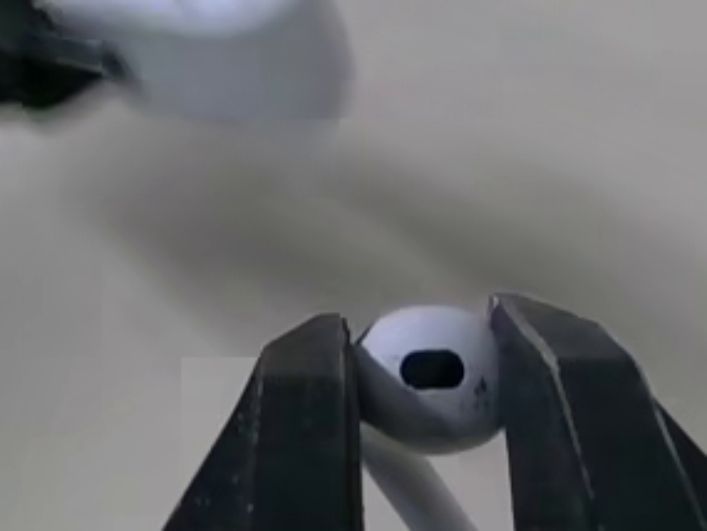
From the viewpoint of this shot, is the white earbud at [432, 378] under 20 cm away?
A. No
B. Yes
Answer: B
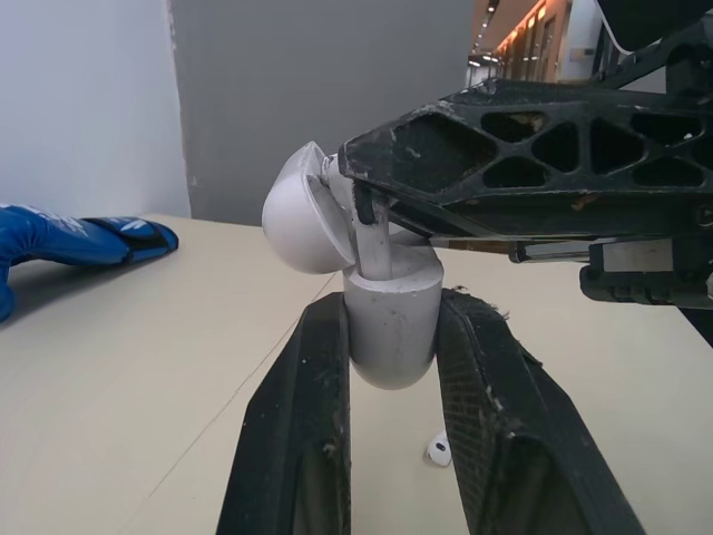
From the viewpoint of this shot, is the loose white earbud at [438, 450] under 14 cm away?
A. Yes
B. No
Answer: B
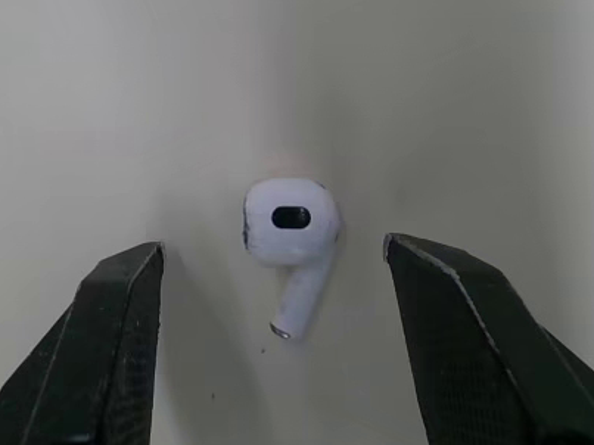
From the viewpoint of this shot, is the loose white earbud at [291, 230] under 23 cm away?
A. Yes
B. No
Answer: A
